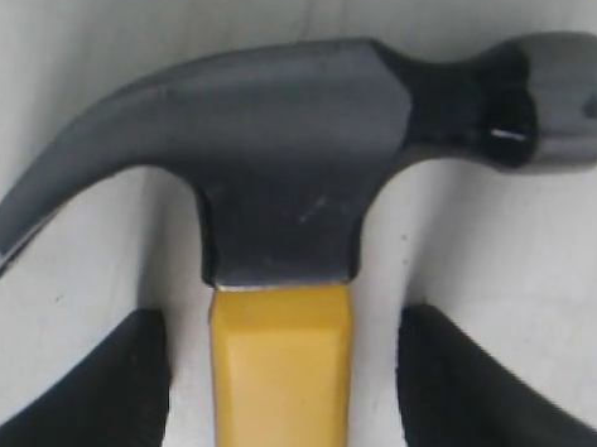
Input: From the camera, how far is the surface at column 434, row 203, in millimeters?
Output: 118
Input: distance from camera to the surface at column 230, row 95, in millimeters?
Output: 86
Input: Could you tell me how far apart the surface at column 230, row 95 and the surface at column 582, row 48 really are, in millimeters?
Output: 52
